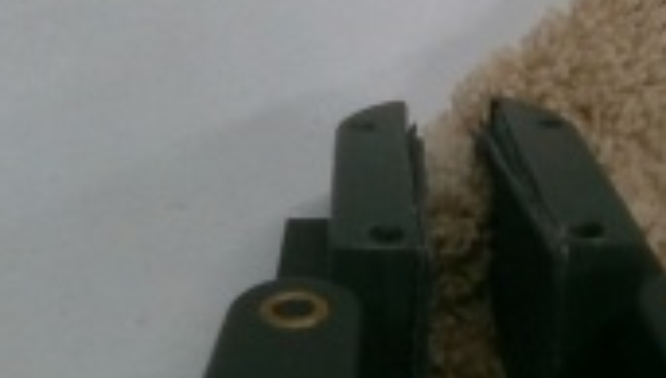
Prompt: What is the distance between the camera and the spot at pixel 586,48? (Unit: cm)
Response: Approximately 10.6 centimeters

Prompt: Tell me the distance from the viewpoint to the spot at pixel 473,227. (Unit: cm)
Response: Approximately 9.4 centimeters

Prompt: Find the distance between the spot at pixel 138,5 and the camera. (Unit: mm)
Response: Approximately 121 millimeters

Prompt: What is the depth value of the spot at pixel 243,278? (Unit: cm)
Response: Approximately 10.8 centimeters

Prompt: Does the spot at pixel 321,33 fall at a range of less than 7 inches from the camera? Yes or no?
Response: Yes

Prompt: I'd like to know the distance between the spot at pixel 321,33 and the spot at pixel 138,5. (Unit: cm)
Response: Approximately 2.7 centimeters

